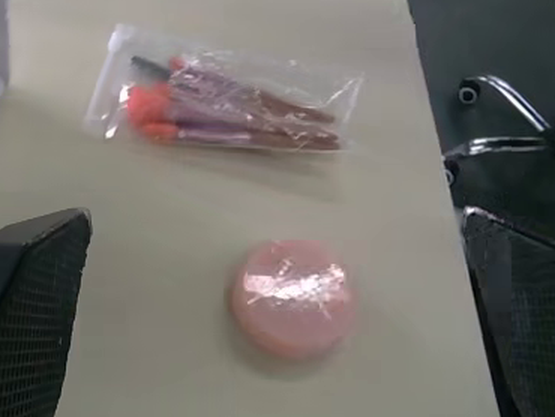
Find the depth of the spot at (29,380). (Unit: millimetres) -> about 73 millimeters
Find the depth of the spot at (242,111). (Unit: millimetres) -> about 327 millimeters
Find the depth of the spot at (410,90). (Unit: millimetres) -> about 382 millimeters
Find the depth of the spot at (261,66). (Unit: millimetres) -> about 354 millimeters
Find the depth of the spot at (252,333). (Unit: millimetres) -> about 260 millimeters
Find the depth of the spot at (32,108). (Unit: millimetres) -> about 291 millimeters
